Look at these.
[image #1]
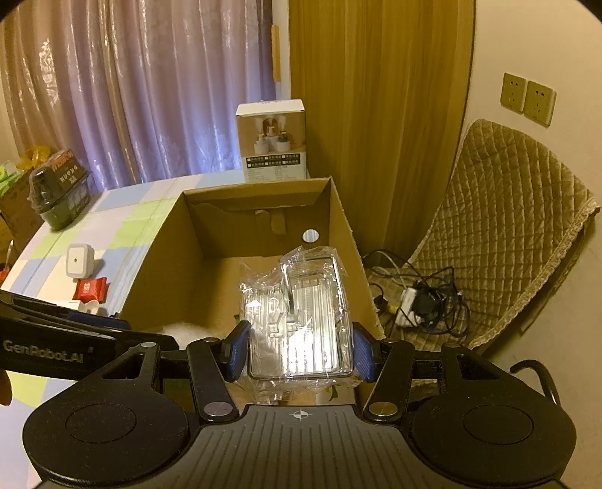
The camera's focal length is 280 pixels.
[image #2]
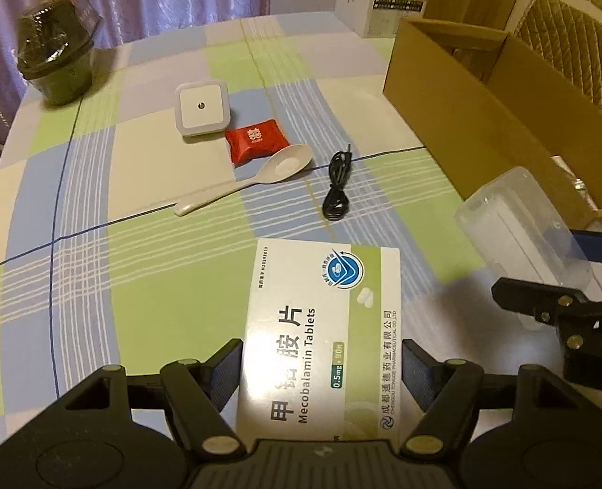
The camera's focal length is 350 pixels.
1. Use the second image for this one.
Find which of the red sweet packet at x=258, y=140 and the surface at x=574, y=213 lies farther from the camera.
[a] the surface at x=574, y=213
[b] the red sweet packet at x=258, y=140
b
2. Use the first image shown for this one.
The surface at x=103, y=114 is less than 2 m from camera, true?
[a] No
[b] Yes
b
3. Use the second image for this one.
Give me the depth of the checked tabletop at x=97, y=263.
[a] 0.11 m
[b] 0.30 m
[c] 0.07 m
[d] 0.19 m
b
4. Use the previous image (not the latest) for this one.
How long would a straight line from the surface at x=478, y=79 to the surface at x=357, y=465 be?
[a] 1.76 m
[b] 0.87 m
b
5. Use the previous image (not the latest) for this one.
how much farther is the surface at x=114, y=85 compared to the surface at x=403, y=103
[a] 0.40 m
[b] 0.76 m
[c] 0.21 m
a
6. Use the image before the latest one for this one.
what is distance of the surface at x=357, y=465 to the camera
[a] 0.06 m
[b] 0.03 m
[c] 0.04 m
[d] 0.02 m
c
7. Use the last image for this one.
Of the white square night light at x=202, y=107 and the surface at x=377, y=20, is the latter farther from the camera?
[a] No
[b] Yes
b
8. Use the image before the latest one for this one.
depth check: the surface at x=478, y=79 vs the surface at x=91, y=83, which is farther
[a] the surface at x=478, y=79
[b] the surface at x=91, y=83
b
